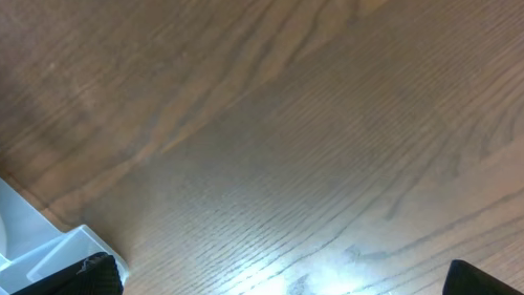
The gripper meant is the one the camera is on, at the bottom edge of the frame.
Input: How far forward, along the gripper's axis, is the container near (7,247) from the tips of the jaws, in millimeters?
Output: 182 mm.
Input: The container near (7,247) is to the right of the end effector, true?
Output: No.
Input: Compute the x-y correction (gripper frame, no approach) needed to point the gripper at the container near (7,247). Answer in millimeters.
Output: 255 mm to the left, 136 mm down.
